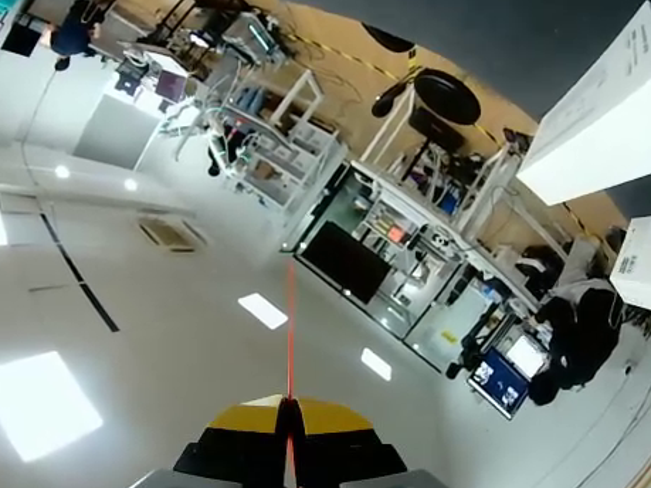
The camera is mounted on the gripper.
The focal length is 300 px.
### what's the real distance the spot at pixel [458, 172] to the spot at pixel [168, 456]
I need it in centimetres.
310.0cm

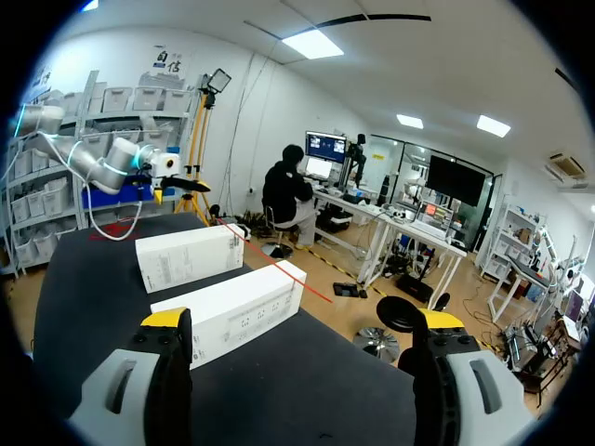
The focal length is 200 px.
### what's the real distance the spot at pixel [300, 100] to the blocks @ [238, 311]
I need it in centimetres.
369.9cm

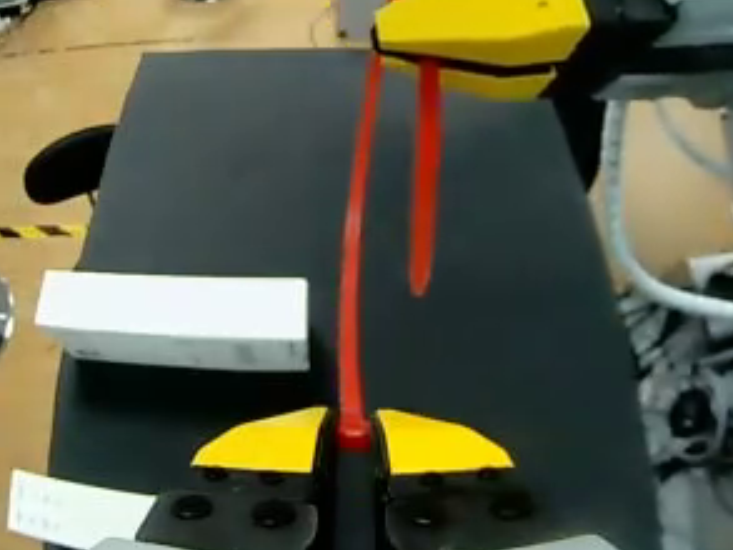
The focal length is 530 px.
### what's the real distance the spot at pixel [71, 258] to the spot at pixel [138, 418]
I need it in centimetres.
115.5cm

